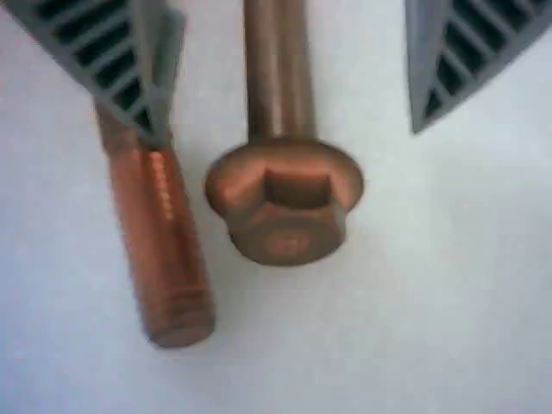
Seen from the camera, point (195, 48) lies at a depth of 128 millimeters.
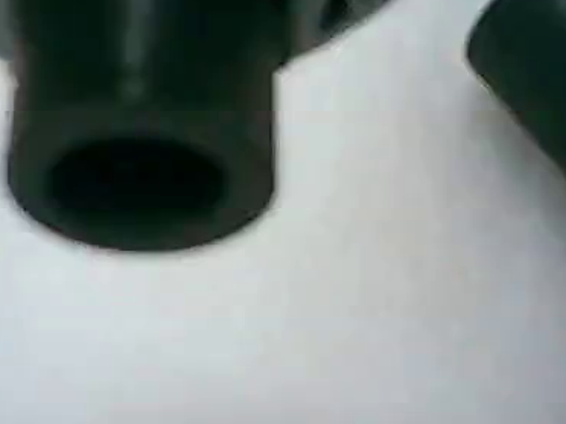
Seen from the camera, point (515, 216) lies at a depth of 183 millimeters.
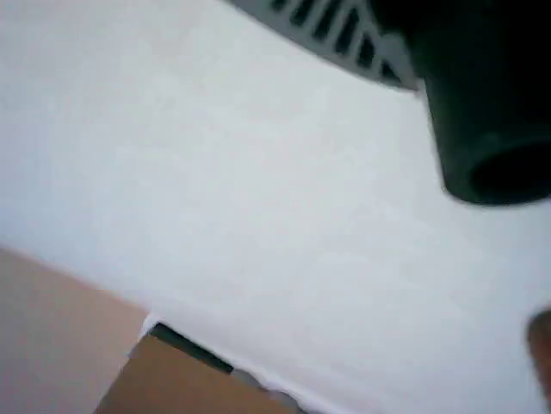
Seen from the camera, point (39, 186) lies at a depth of 261 millimeters.
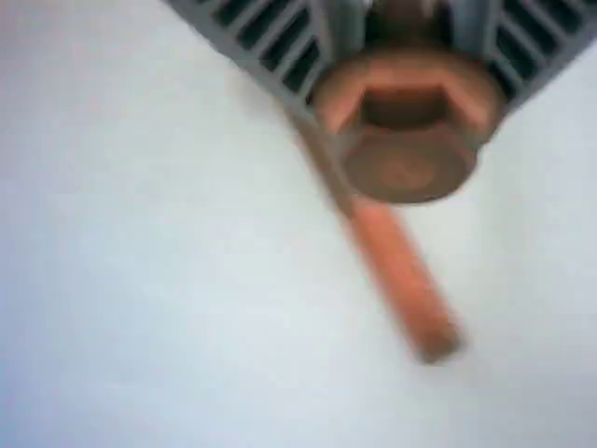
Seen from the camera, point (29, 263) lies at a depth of 188 millimeters.
